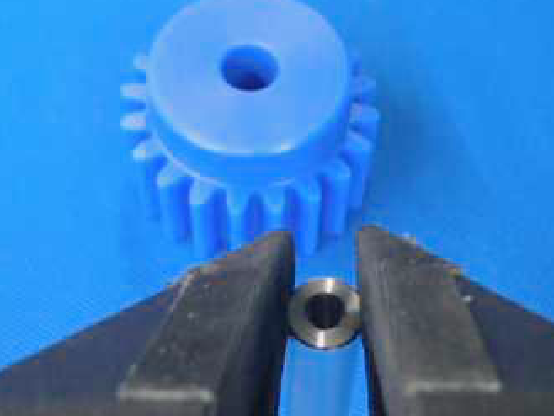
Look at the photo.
How far is the point at (322, 317) to the point at (73, 93)?
Answer: Approximately 16.6 cm
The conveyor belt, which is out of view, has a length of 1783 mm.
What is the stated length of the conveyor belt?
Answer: The stated length of the conveyor belt is 1783 mm.
How far does the camera sit from the point at (516, 364)?
Answer: Approximately 9.4 cm
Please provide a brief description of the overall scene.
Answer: Two dark gripper jaws extend from the bottom of the image, with a small, shiny metal ring between their tips. Beyond them, a blue gear with a raised hub and a central hole rests on a blue surface.
Report the depth value at the point at (322, 317).
Answer: Approximately 16.2 cm
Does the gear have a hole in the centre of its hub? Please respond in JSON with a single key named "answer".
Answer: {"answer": "yes"}
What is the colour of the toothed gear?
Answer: The toothed gear is blue.
